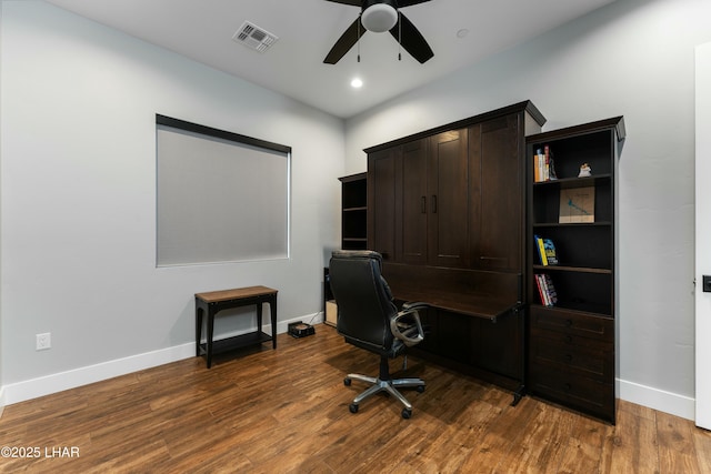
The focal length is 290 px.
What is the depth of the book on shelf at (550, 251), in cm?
242.6
